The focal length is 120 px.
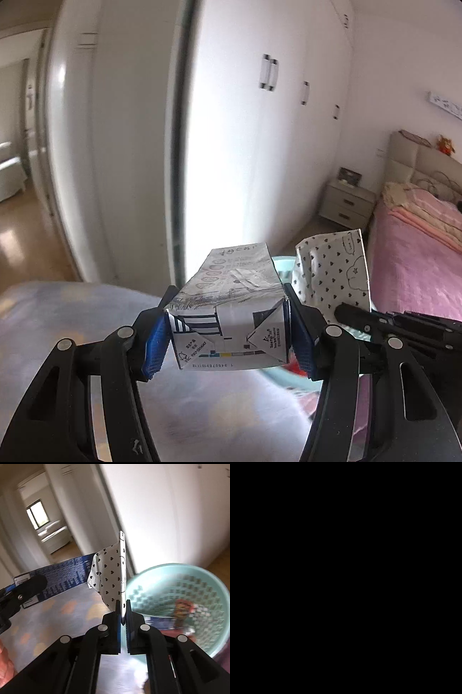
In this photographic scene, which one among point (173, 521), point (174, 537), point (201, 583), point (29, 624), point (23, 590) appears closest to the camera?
point (23, 590)

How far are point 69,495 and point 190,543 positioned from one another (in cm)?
101.6

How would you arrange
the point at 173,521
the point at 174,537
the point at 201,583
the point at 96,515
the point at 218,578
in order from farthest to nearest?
1. the point at 218,578
2. the point at 96,515
3. the point at 174,537
4. the point at 173,521
5. the point at 201,583

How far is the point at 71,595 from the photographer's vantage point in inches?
12.89

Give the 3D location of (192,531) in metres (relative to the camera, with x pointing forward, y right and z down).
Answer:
(0.670, 0.538, -0.333)

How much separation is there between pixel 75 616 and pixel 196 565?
106.1 centimetres

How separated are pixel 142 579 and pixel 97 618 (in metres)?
0.156

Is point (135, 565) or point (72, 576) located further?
point (135, 565)

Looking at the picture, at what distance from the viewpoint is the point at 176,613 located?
0.332 metres

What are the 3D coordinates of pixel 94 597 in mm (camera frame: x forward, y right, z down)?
(294, -51, 46)

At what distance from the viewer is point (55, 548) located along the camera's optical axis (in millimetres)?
3368

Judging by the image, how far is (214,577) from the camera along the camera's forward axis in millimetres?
221

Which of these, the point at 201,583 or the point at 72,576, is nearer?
the point at 72,576

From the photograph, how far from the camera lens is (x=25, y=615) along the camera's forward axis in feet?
1.093

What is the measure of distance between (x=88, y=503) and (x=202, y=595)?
34.95 inches

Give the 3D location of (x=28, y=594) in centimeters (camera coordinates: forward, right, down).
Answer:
(9.7, -8.7, 1.6)

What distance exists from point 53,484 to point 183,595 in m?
1.117

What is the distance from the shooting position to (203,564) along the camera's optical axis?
3.123 ft

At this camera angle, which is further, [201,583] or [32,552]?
[32,552]

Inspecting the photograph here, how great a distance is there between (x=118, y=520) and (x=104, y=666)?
19.38 inches

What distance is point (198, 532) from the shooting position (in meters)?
0.707

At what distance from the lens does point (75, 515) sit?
0.864 meters

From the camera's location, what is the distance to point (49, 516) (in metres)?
3.952
